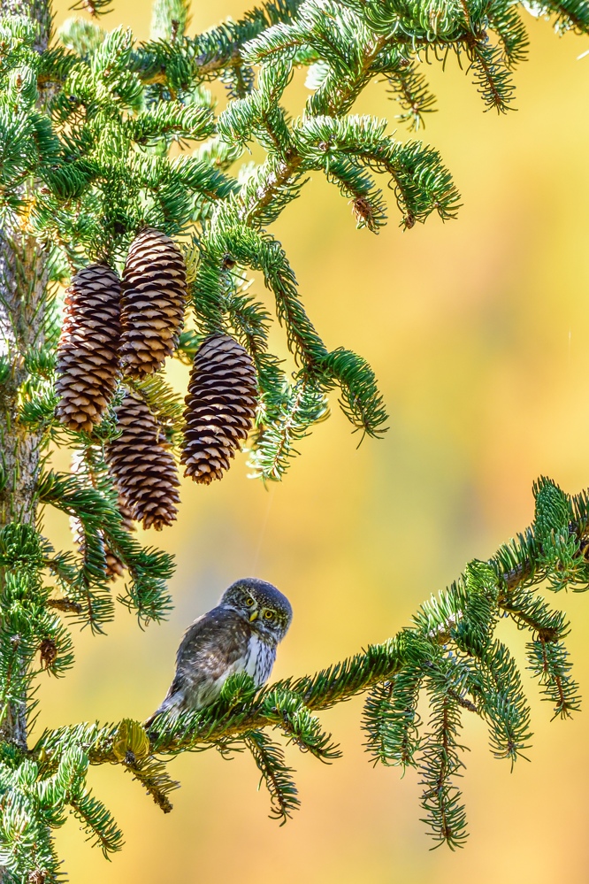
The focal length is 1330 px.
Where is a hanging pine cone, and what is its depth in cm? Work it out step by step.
Location: (89, 347)
Edge pixels: (79, 430), (98, 264)
Size in pixels = √((98 - 79)² + (430 - 264)²) = 167 px
Actual size ≈ 12.8 cm
Distance = focal length × actual size / size in pixels = 1330 × 12.8 / 167 = 101.9 cm
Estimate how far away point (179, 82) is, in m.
1.255
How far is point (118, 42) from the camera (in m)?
1.100
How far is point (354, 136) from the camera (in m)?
1.020
